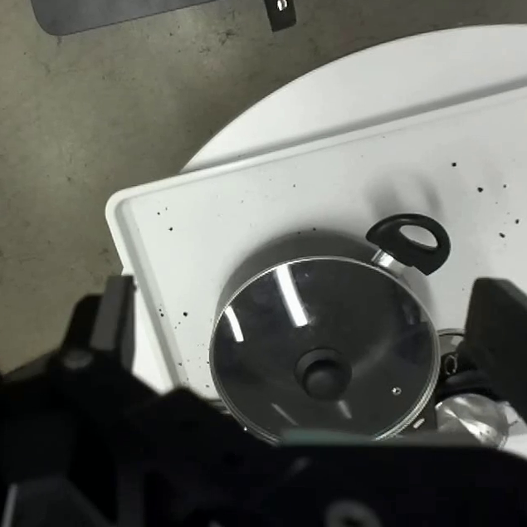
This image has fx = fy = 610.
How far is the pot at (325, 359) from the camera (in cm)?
66.0
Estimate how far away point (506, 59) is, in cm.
65.7
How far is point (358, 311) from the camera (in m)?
0.667
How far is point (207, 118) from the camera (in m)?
1.474
